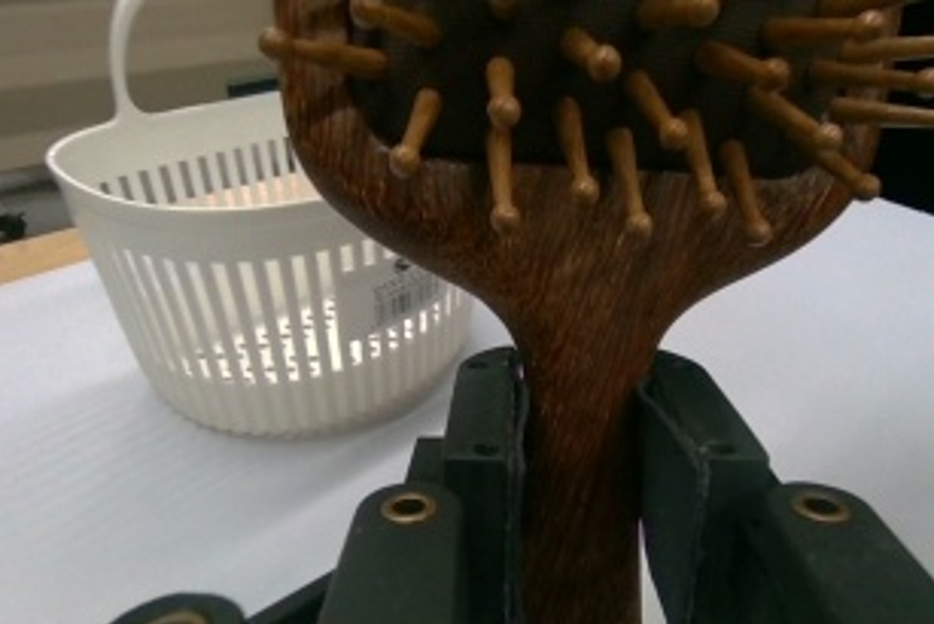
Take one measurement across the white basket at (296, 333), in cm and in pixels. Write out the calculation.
Actual size ≈ 15.2 cm
Edge pixels: (104, 126), (381, 416)
Size in pixels = sqrt((381 - 104)^2 + (416 - 126)^2) = 401 px
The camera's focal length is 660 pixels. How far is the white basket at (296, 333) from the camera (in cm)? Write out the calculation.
Depth = focal length * actual size / size in pixels = 660 * 15.2 / 401 = 25.0 cm
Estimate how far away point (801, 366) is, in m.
0.316
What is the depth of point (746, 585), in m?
0.075
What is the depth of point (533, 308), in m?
0.085
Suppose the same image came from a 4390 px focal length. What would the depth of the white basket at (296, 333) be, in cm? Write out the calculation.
Depth = focal length * actual size / size in pixels = 4390 * 15.2 / 401 = 166.4 cm
